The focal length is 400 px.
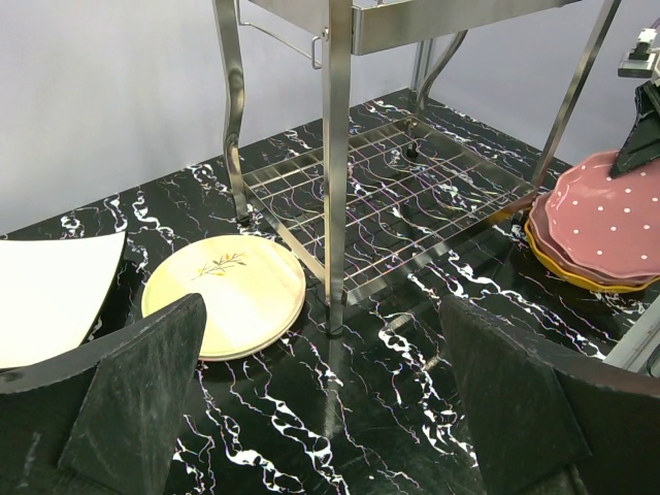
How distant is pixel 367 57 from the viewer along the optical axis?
0.900 meters

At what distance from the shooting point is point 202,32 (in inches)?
25.62

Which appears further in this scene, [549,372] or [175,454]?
[175,454]

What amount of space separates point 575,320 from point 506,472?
525mm

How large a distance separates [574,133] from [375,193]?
43.4cm

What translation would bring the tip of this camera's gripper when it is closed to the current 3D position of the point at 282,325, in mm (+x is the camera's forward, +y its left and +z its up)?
(352, 60, -73)

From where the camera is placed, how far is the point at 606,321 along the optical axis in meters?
0.534

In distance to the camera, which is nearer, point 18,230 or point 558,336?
point 558,336

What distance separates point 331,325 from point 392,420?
0.426ft

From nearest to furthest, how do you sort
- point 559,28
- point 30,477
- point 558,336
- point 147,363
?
point 30,477, point 147,363, point 558,336, point 559,28

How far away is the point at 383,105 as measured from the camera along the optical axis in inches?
38.14

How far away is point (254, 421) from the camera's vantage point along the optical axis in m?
0.436

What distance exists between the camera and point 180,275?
1.814 ft

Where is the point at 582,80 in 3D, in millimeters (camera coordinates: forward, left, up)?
(518, -327, 222)

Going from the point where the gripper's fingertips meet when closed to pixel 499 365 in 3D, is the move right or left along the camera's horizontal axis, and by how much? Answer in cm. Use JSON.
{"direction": "right", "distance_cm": 4.4}

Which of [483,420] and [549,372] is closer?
[549,372]

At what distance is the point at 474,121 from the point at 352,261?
53.6 centimetres

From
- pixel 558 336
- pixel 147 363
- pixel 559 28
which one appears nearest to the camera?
pixel 147 363

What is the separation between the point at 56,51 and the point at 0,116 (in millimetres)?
118

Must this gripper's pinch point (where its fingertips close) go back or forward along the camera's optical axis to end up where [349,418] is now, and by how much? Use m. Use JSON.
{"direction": "forward", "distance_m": 0.292}

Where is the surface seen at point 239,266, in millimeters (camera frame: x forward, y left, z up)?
(570, 130, -21)

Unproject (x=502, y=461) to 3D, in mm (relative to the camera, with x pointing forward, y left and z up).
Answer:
(98, -42, -52)

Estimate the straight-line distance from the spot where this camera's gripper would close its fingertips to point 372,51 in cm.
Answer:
21.9

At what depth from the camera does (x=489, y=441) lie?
0.347 ft

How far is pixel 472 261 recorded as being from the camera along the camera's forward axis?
608mm

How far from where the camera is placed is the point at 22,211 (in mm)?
638

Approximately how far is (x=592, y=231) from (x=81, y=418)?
2.155 feet
